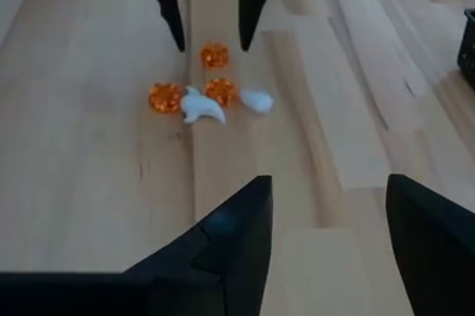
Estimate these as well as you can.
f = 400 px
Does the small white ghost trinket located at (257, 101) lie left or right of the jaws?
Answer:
left
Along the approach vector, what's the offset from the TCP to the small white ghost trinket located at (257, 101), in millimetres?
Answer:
190 mm
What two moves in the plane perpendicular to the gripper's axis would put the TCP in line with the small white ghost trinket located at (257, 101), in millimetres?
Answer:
left: 35 mm, then down: 34 mm
